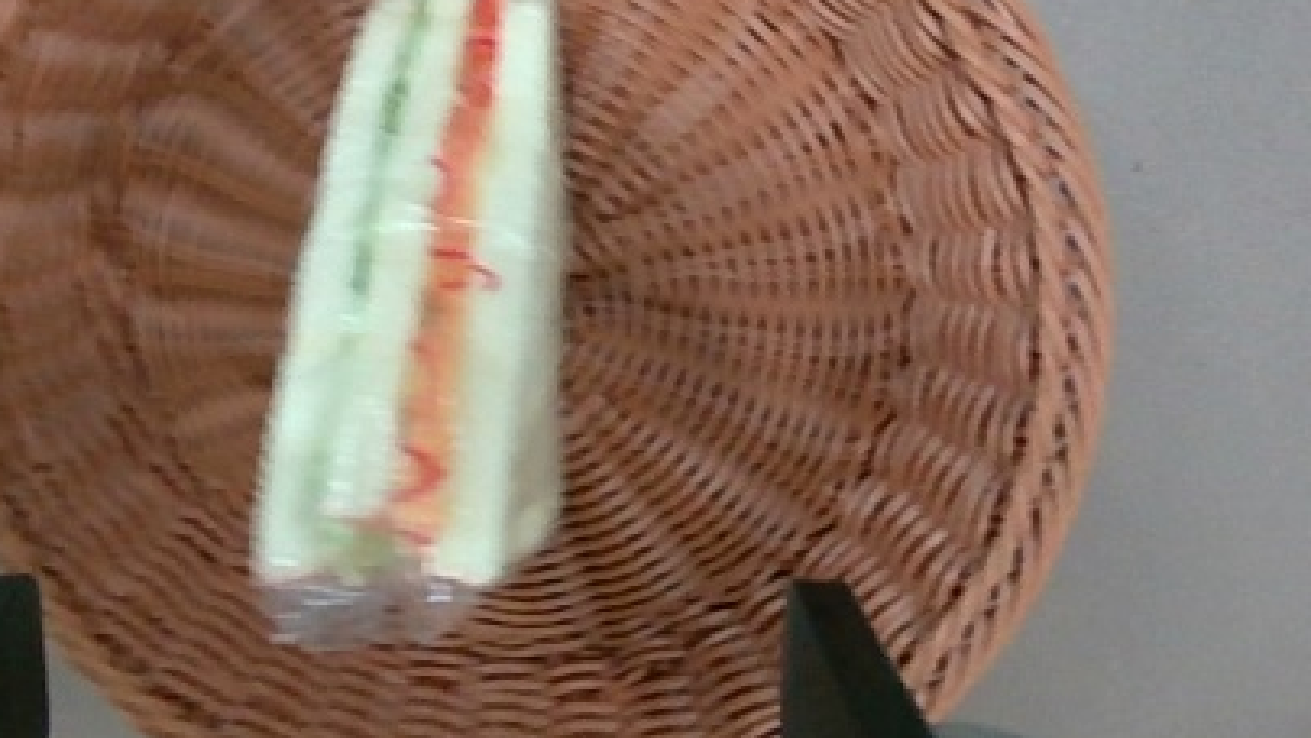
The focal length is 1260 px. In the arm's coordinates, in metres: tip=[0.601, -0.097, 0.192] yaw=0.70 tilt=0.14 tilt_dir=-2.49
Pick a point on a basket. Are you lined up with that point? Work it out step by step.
Basket: at (833, 179)
Spot straight below the gripper: (517, 386)
Offset right in the picture ~ 0.070 m
Offset up in the picture ~ 0.029 m
Picture right, in the arm's axes = (cos(yaw), sin(yaw)) = (cos(0.70), sin(0.70)) = (0.765, 0.644)
Picture up, in the arm's axes = (-sin(yaw), cos(yaw)) = (-0.644, 0.765)
Move = offset right * picture right + offset up * picture up = 0.070 * (0.765, 0.644) + 0.029 * (-0.644, 0.765) = (0.035, 0.067) m
Goal = tip + move = (0.601, -0.097) + (0.035, 0.067) = (0.636, -0.030) m
Distance to move = sqrt(0.035**2 + 0.067**2) = 0.076 m
Lined up (within 0.02 m)? 0.076 >= 0.02, so no
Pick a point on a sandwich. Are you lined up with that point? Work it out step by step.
Sandwich: at (428, 292)
Spot straight below the gripper: (517, 386)
Offset right in the picture ~ -0.019 m
Offset up in the picture ~ 0.018 m
Picture right, in the arm's axes = (cos(yaw), sin(yaw)) = (cos(0.70), sin(0.70)) = (0.765, 0.644)
Picture up, in the arm's axes = (-sin(yaw), cos(yaw)) = (-0.644, 0.765)
Move = offset right * picture right + offset up * picture up = -0.019 * (0.765, 0.644) + 0.018 * (-0.644, 0.765) = (-0.026, 0.002) m
Goal = tip + move = (0.601, -0.097) + (-0.026, 0.002) = (0.575, -0.095) m
Distance to move = sqrt((-0.026)**2 + 0.002**2) = 0.026 m
Lined up (within 0.02 m)? 0.026 >= 0.02, so no
